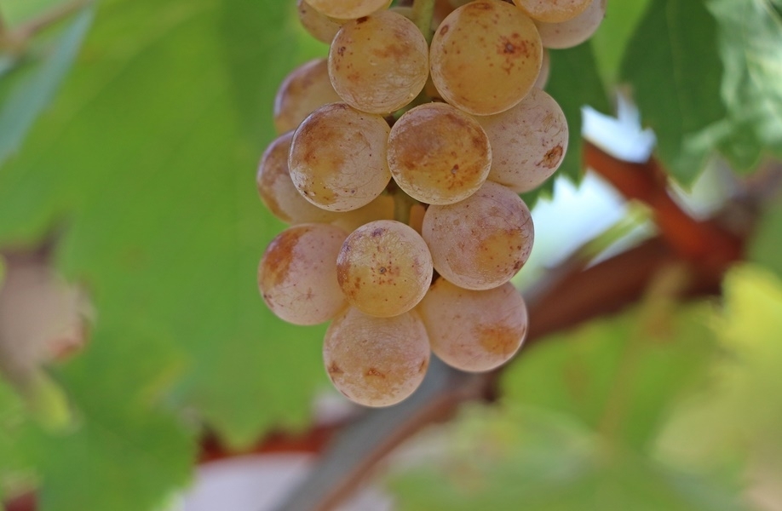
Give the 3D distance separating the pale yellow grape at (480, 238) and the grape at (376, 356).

About 2.4 centimetres

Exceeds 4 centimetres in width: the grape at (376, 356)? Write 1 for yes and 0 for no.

0

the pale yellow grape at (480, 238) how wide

About 1.6 centimetres

